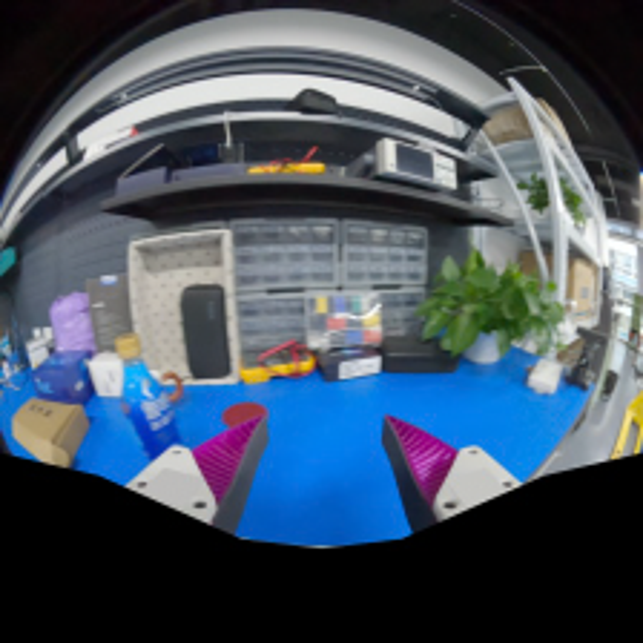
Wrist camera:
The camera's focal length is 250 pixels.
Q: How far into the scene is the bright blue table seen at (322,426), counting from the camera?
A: about 16.6 inches
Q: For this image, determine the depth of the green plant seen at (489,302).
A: about 20.0 inches
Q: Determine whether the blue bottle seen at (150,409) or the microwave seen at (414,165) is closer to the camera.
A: the blue bottle
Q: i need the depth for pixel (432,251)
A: about 35.1 inches
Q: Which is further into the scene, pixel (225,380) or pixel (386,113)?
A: pixel (386,113)
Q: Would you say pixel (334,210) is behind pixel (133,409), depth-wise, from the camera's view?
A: yep
